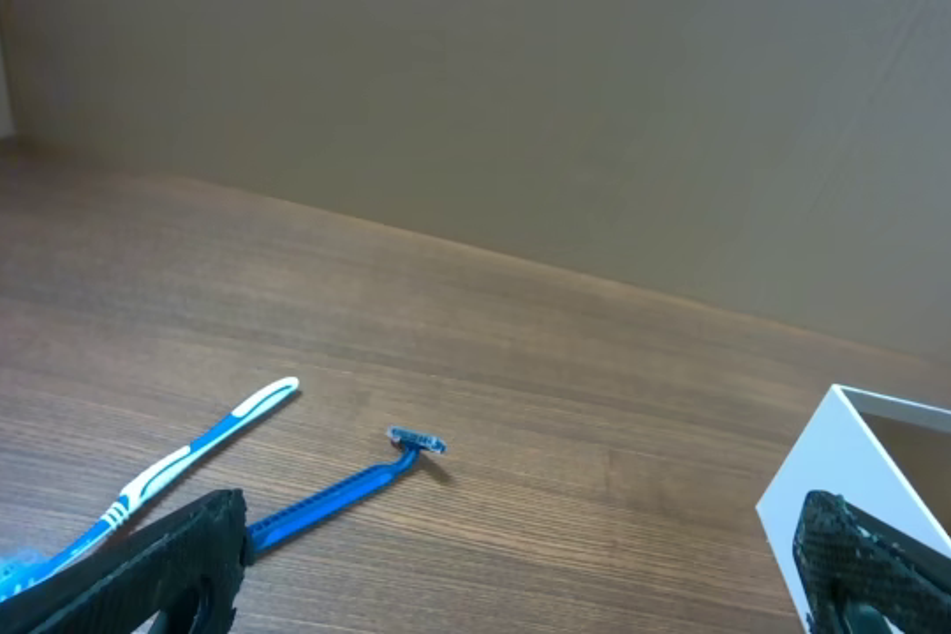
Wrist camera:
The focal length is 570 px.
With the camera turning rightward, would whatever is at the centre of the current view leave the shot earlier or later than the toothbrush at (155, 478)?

later

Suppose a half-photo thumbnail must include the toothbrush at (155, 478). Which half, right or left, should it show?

left

